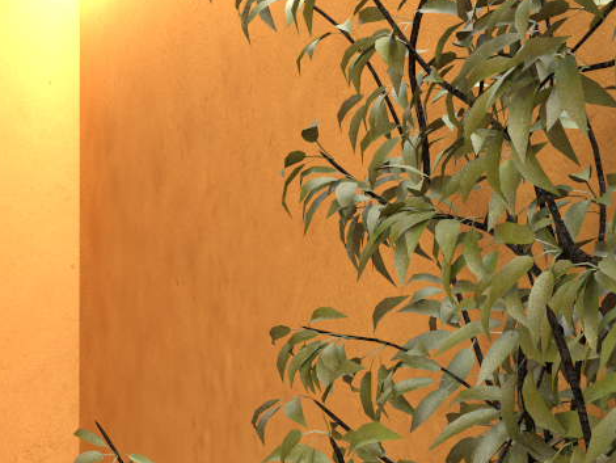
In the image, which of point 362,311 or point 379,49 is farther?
point 362,311

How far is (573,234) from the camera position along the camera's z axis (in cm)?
135

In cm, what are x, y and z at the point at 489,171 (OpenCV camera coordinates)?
(18, -6, 117)

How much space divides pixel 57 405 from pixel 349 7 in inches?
107

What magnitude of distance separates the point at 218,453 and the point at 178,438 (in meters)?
0.35

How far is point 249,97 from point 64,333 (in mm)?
2060

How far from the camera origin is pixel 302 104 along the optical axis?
8.21 ft

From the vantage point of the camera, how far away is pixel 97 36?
428 cm

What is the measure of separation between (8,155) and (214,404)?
1.86m

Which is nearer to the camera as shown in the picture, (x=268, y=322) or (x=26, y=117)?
(x=268, y=322)

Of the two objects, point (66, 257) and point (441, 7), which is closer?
point (441, 7)

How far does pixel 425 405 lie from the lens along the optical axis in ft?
4.89

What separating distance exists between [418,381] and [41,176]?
325 centimetres

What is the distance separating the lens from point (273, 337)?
1.74 metres

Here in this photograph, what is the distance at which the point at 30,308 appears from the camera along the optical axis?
4.48 metres

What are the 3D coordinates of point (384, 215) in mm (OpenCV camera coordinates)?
(92, -19, 1436)

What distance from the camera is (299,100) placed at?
2515 mm

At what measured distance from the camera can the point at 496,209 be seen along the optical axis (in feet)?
4.43

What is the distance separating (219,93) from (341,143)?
2.49ft

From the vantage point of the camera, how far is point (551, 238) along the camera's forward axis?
1364 mm

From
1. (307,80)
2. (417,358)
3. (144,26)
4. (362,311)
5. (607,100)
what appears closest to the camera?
(607,100)

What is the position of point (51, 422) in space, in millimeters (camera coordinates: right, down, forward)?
(-1012, 759, 4514)

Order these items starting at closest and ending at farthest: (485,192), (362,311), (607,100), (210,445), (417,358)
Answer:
1. (607,100)
2. (417,358)
3. (485,192)
4. (362,311)
5. (210,445)
